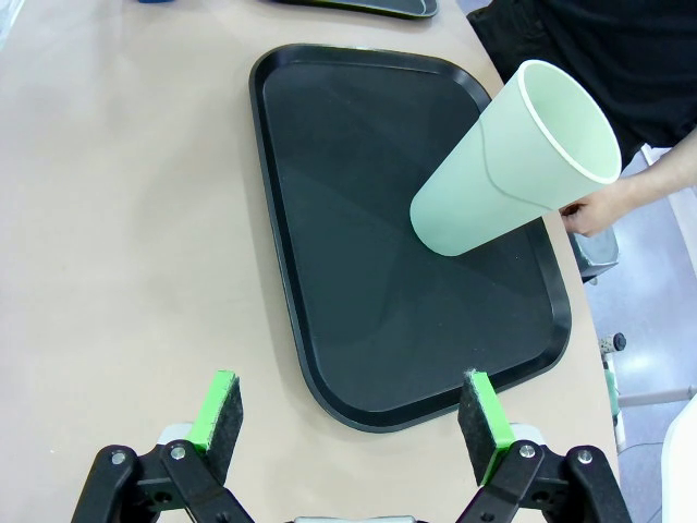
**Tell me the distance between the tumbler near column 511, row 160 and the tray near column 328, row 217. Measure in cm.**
14.8cm.

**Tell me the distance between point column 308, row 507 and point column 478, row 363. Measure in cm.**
17.4cm.

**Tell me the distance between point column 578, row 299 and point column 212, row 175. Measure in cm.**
37.6cm.

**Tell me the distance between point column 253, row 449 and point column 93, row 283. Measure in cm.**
15.9cm.

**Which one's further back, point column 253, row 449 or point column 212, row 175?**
Point column 212, row 175.

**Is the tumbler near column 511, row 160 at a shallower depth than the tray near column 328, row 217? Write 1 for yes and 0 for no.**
1

